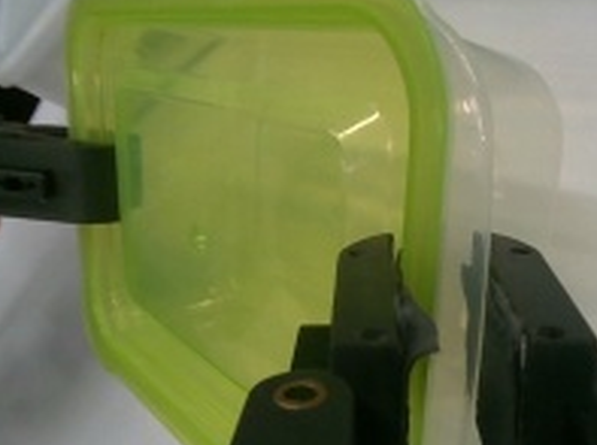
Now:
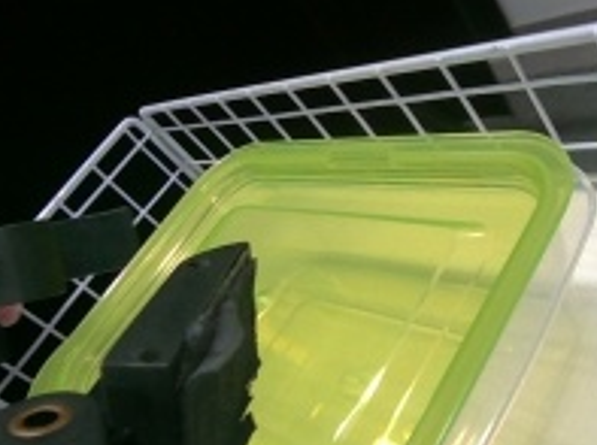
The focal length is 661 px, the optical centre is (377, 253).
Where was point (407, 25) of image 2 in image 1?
out of view
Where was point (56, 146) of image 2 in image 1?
out of view
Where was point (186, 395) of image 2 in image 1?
on the gripper
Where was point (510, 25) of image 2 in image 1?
out of view
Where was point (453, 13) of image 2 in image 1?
out of view
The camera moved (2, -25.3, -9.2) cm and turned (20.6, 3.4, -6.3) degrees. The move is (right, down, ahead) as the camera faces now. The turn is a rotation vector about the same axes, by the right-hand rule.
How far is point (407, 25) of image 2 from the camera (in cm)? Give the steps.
Same point in image 1: out of view, so can't triangulate
Depth ≈ 139.4 cm
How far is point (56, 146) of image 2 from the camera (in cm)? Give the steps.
Same point in image 1: out of view, so can't triangulate
Depth ≈ 110.4 cm
